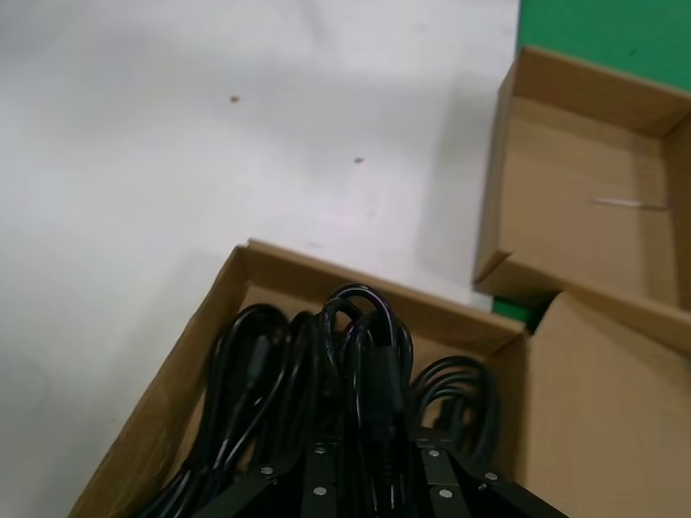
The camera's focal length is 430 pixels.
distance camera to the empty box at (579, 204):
0.386 meters.
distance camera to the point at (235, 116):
0.383 meters.
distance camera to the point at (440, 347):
0.293 meters.
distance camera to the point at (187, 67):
0.404 meters.
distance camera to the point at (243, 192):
0.344 meters.
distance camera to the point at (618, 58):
0.497 meters.
